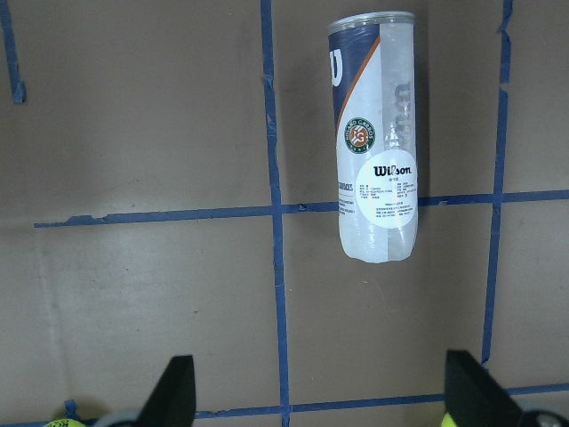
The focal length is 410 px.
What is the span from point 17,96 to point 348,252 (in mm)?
354

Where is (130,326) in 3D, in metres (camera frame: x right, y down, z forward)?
(-0.176, 0.127, 0.452)

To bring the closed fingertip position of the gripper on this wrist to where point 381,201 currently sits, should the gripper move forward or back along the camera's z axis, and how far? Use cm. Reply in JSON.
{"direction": "forward", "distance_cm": 20.3}

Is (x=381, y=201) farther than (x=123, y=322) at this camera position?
No

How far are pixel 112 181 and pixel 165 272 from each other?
0.359ft

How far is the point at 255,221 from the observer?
1.427 feet

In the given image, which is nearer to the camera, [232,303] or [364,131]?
[364,131]

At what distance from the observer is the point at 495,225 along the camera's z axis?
0.451 m

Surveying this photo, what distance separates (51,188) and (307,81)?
28.0cm

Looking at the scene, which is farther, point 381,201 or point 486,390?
point 381,201

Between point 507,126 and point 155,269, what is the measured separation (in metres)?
0.400

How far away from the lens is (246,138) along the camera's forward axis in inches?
16.39

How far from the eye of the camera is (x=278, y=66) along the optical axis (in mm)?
403

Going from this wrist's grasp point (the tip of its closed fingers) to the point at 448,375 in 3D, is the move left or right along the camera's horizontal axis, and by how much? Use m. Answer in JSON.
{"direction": "right", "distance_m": 0.045}

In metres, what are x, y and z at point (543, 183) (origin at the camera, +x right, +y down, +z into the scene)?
(0.274, -0.029, 0.443)

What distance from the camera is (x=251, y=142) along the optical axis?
16.43 inches

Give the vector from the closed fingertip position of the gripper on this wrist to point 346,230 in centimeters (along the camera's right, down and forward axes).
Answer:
(4.2, -4.1, 22.7)

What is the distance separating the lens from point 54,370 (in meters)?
0.459

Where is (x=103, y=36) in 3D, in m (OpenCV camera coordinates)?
(-0.177, -0.165, 0.389)

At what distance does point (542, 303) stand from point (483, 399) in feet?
1.418

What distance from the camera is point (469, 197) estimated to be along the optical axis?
1.452ft

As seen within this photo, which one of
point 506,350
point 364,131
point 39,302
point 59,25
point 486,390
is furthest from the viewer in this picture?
point 506,350

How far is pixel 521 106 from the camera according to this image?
0.424m

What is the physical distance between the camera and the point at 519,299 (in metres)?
0.472

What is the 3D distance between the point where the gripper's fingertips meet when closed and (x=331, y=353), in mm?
332

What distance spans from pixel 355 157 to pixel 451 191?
0.466 feet

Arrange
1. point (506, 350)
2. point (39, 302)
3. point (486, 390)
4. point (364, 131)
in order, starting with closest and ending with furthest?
1. point (486, 390)
2. point (364, 131)
3. point (39, 302)
4. point (506, 350)
